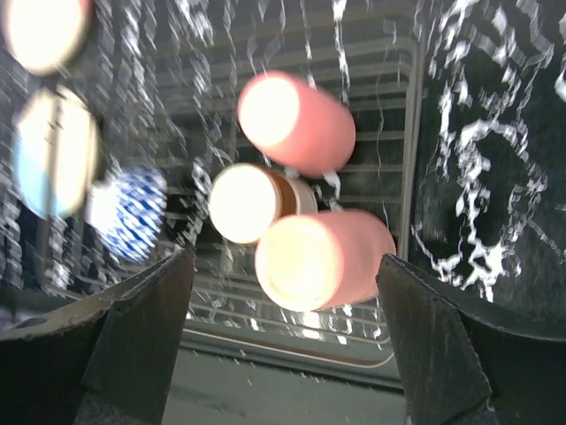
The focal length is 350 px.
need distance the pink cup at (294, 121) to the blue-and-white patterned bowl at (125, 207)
8.4 in

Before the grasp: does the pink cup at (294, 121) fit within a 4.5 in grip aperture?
yes

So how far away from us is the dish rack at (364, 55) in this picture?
14.2 in

